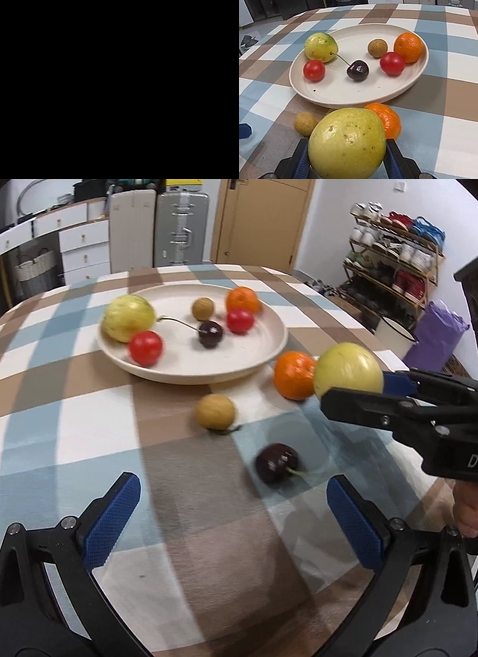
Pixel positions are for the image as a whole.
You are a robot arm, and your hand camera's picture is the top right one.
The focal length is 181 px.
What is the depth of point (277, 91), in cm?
27.3
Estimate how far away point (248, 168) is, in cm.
17.8
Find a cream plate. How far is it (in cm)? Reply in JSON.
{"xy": [408, 84], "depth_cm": 17.2}
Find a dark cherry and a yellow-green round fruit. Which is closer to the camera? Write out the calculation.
Dark cherry: at (357, 71), depth: about 21.8 cm
Yellow-green round fruit: at (346, 146), depth: about 9.5 cm
Compare the depths: 9.5 < 21.8
Answer: yellow-green round fruit
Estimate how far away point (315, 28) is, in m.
0.415
